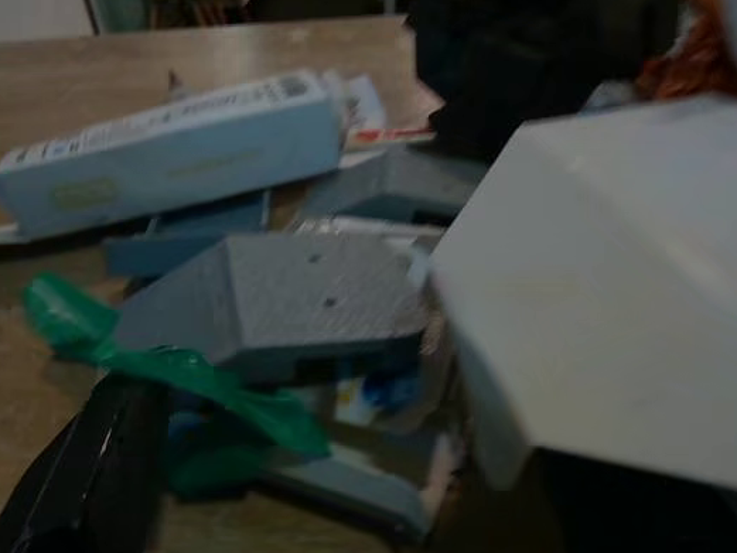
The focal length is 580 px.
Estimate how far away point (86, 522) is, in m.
0.068
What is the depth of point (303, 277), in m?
0.136
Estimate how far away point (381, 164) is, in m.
0.214
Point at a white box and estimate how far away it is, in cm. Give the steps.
Position in the image: (268, 132)
Endpoints: (152, 108), (176, 207)
Size in the image = √((176 - 152)² + (207 - 108)²) = 102 px
Real size ≈ 3.9 cm
Depth = focal length · real size / size in the image = 580 · 3.9 / 102 = 22.2 cm
